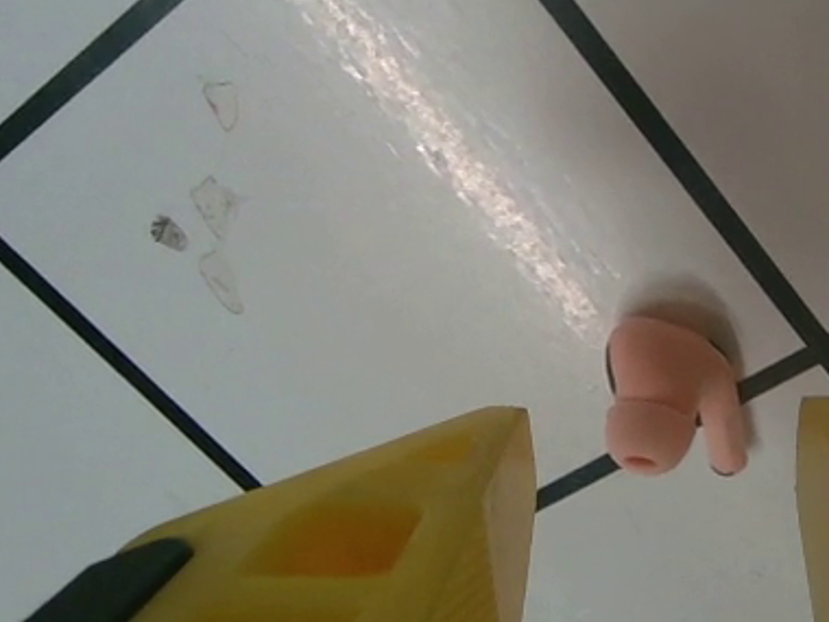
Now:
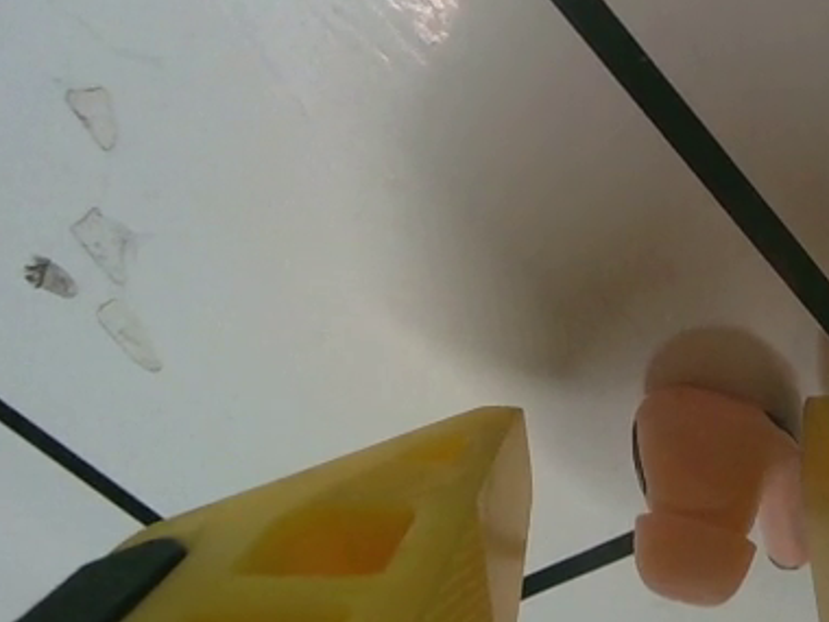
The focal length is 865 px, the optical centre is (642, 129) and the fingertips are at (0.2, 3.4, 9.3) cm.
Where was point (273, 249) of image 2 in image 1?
[344, 211]
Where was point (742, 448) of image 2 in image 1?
[689, 366]
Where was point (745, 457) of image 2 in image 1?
[691, 373]
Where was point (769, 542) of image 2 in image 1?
[708, 449]
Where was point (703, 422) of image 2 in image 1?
[661, 346]
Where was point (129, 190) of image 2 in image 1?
[239, 163]
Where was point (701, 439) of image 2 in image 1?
[659, 359]
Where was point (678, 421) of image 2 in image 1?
[642, 344]
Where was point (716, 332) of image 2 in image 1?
[672, 276]
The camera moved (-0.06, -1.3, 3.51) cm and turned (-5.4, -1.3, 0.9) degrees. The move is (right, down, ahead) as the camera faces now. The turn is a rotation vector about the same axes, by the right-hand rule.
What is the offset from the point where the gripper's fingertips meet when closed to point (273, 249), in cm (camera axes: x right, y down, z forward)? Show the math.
In image 1: (344, 211)
Lens distortion: small
With the camera's turn undone = (344, 211) rotated by (5.4, 1.3, -0.9) degrees = (368, 133)
Shift in y = 133 - 249 = -116 px
Pixels from centre = 133 - 129 = 4 px
Depth = (focal length × move down - pixels from centre × move ahead) / shift = (865 × (-1.3) - 4 × 3.51) / (-116) = (-1124.5 - 14.04) / (-116) = -1138.54 / (-116) = 9.8 cm
Right of the camera = (x - centre x) × depth / focal length = (273 - 642) × 9.8 / 865 = -4.2 cm
Down from the camera = (y - centre y) × depth / focal length = (249 - 129) × 9.8 / 865 = 1.4 cm
Offset = (right, down, depth) - fingertips = (-4.2, 1.4, 9.8) - (0.2, 3.4, 9.3) = (-4.4, -2.0, 0.5) cm
Would the fingertips close on that exact spot? maybe
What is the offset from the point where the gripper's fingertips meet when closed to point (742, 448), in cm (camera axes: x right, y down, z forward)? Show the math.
In image 1: (689, 366)
Lens distortion: small
With the camera's turn undone = (689, 366) rotated by (5.4, 1.3, -0.9) degrees = (711, 280)
Shift in y = 280 - 448 = -168 px
Pixels from centre = 280 - 129 = 151 px
Depth = (focal length × move down - pixels from centre × move ahead) / shift = (865 × (-1.3) - 151 × 3.51) / (-168) = (-1124.5 - 530.01) / (-168) = -1654.51 / (-168) = 9.8 cm
Right of the camera = (x - centre x) × depth / focal length = (742 - 642) × 9.8 / 865 = 1.1 cm
Down from the camera = (y - centre y) × depth / focal length = (448 - 129) × 9.8 / 865 = 3.6 cm
Offset = (right, down, depth) - fingertips = (1.1, 3.6, 9.8) - (0.2, 3.4, 9.3) = (0.9, 0.2, 0.5) cm
Would the fingertips close on that exact spot? yes
